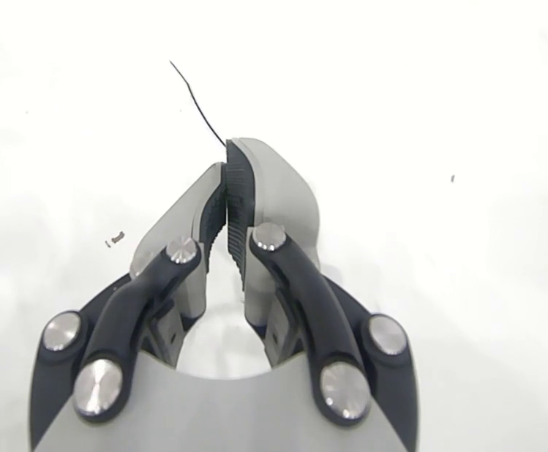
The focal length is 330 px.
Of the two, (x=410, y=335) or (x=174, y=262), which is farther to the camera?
(x=410, y=335)

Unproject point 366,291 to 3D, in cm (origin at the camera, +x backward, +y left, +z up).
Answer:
(-16.5, -4.0, -2.7)

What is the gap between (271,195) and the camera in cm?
9.9

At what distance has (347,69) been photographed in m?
0.158

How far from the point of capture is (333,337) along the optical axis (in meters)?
0.072

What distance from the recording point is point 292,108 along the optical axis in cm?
16.2

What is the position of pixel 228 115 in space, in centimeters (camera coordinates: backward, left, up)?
(-16.4, 2.4, 5.9)

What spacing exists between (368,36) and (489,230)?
104 mm

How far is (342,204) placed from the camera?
16.3 centimetres

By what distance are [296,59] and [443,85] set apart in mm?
70

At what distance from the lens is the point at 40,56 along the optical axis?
0.170 metres

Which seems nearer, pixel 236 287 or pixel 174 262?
pixel 174 262

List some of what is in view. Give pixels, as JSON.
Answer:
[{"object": "zip tie", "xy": [192, 99]}]

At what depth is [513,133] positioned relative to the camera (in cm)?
15.6

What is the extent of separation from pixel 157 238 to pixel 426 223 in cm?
12.2

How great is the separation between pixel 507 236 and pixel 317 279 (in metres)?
0.117

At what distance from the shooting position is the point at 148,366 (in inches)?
2.64
